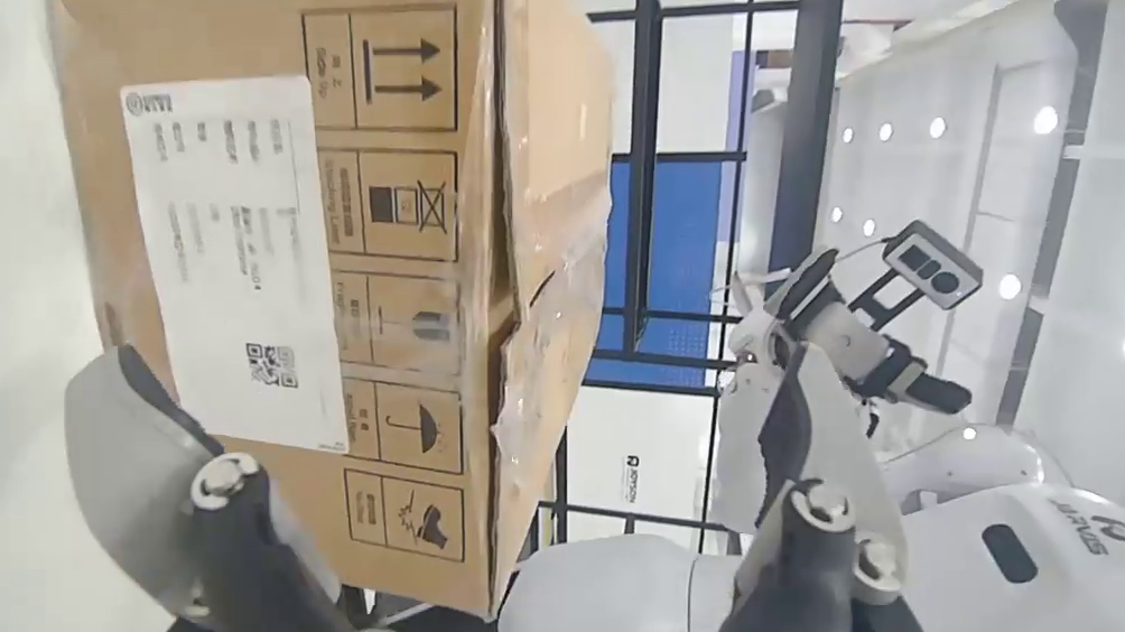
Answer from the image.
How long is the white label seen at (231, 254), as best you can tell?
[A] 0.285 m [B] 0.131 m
[B]
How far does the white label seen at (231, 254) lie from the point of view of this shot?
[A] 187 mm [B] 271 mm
[A]
